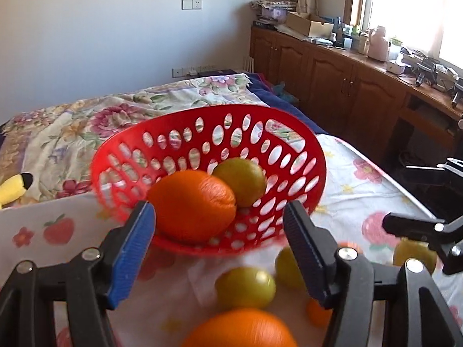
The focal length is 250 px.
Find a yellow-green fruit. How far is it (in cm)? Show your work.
Pixel: (241, 181)
Edge pixels: (227, 159), (258, 199)
Size in the image = √((258 − 227)² + (199 − 159)²) = 51 px
Physical size ≈ 6.1 cm
Depth = focal length × physical size / size in the image = 250 × 6.1 / 51 = 29.9 cm
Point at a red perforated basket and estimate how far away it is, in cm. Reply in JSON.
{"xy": [126, 156], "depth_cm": 28.4}
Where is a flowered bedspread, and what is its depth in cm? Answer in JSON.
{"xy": [142, 112], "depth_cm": 108.6}
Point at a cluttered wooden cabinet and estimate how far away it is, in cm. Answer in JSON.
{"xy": [342, 76], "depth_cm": 138.3}
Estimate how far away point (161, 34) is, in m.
1.849
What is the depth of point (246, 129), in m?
0.350
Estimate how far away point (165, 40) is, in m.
1.891
